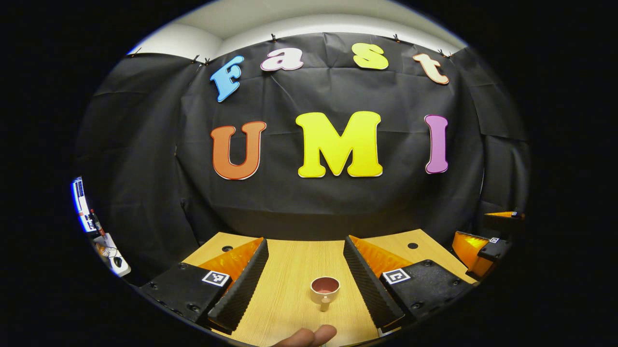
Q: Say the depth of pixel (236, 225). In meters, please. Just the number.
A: 0.602
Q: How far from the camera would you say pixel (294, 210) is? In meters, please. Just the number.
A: 0.566
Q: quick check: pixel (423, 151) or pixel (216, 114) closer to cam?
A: pixel (423, 151)
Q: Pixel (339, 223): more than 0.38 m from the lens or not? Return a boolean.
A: True
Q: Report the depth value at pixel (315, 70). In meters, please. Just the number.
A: 0.514
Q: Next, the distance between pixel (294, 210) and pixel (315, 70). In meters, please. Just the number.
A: 0.674
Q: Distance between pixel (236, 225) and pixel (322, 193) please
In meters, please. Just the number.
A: 0.411
